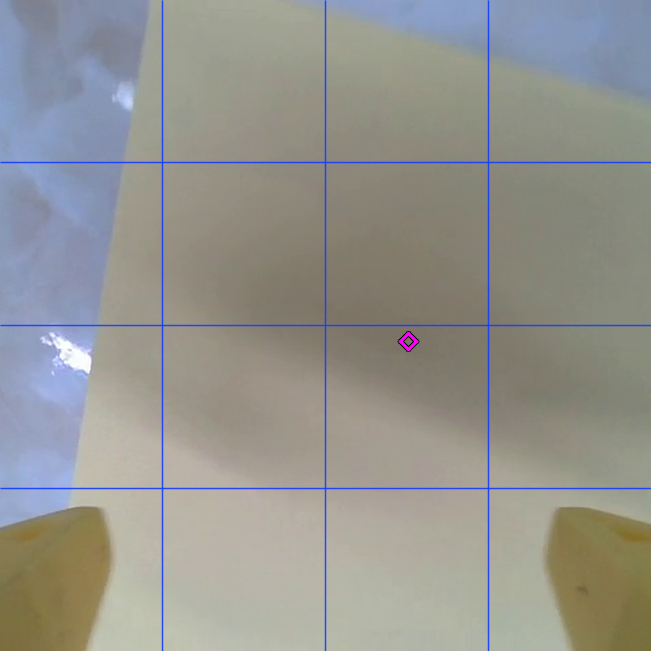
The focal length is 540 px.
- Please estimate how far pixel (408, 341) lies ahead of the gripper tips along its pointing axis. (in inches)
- 1.4 in
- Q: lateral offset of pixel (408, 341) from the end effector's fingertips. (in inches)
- right: 0.7 in
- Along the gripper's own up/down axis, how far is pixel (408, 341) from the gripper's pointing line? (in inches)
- up: 0.8 in
